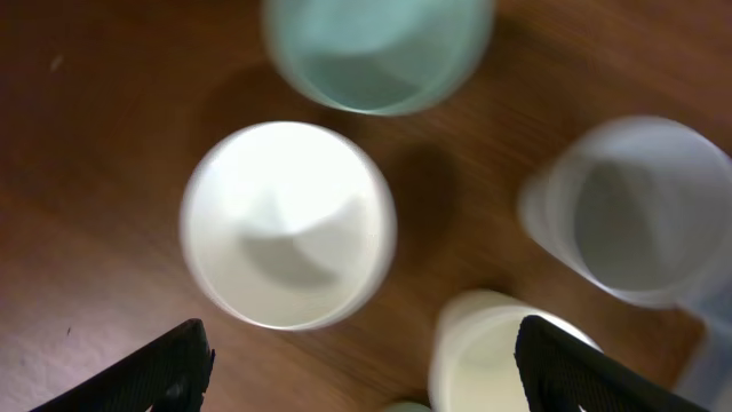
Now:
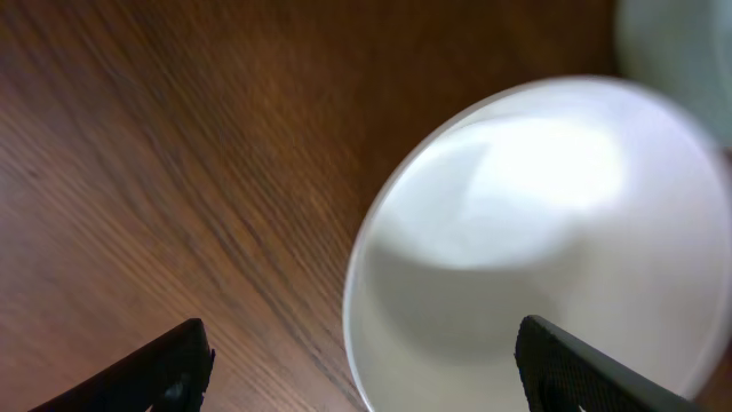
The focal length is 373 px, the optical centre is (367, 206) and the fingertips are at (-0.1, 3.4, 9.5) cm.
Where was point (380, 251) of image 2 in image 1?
[248, 240]
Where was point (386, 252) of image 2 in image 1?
[251, 239]
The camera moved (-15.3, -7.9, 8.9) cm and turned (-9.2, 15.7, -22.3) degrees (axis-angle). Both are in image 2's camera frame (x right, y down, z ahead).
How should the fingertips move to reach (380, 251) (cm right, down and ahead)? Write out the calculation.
In image 1: (248, 240)
Lens distortion: small
Without the rotation = (248, 240) rotated by (9.2, -15.7, 22.3) degrees = (129, 105)
Shift in x = 129 - 380 = -251 px
Pixels from centre = 129 - 367 = -238 px
Depth = (focal length * move right - pixels from centre * move ahead) / shift = (373 * (-15.3) - (-238) * 8.9) / (-251) = (-5706.9 - (-2118.2)) / (-251) = -3588.7 / (-251) = 14.3 cm
Right of the camera = (x - centre x) * depth / focal length = (380 - 367) * 14.3 / 373 = 0.5 cm
Down from the camera = (y - centre y) * depth / focal length = (251 - 206) * 14.3 / 373 = 1.7 cm
From the fingertips = (right, down, depth) - fingertips = (0.5, 1.7, 14.3) - (-0.1, 3.4, 9.5) = (0.6, -1.7, 4.8) cm
Would the fingertips close on that exact spot? no
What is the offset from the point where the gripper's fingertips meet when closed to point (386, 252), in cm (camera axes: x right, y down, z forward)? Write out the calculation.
In image 1: (251, 239)
Lens distortion: small
Without the rotation = (251, 239) rotated by (9.2, -15.7, 22.3) degrees = (134, 105)
Shift in x = 134 - 386 = -252 px
Pixels from centre = 134 - 367 = -233 px
Depth = (focal length * move right - pixels from centre * move ahead) / shift = (373 * (-15.3) - (-233) * 8.9) / (-252) = (-5706.9 - (-2073.7)) / (-252) = -3633.2 / (-252) = 14.4 cm
Right of the camera = (x - centre x) * depth / focal length = (386 - 367) * 14.4 / 373 = 0.7 cm
Down from the camera = (y - centre y) * depth / focal length = (252 - 206) * 14.4 / 373 = 1.8 cm
From the fingertips = (right, down, depth) - fingertips = (0.7, 1.8, 14.4) - (-0.1, 3.4, 9.5) = (0.8, -1.6, 4.9) cm
Would the fingertips close on that exact spot? no
